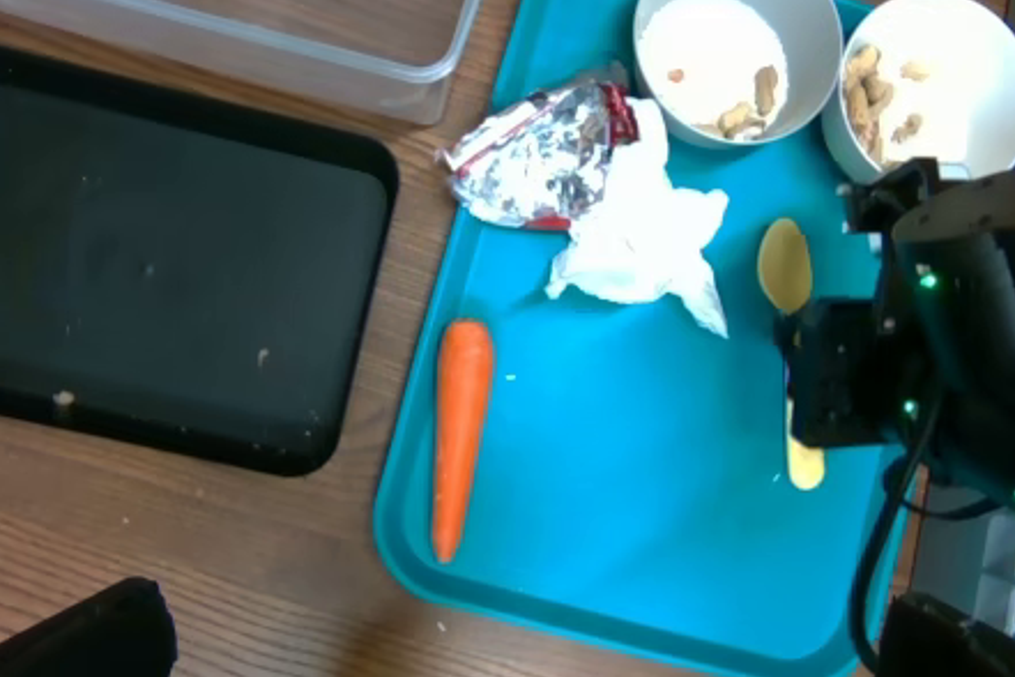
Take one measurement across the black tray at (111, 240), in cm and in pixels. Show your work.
Actual size ≈ 19.7 cm
Opposite edges: (63, 427), (143, 84)
Apparent size = √((143 − 63)² + (427 − 84)²) = 352 px
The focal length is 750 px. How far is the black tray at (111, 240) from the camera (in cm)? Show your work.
Depth = focal length × actual size / apparent size = 750 × 19.7 / 352 = 42.0 cm
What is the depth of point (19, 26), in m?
0.42
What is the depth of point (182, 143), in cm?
42.6
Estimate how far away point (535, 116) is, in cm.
40.4
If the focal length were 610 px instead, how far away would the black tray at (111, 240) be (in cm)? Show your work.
Depth = focal length × actual size / apparent size = 610 × 19.7 / 352 = 34.1 cm
